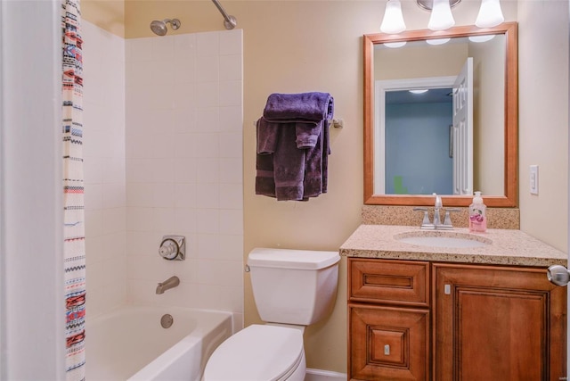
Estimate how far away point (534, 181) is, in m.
1.503
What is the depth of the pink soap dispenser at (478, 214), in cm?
166.9
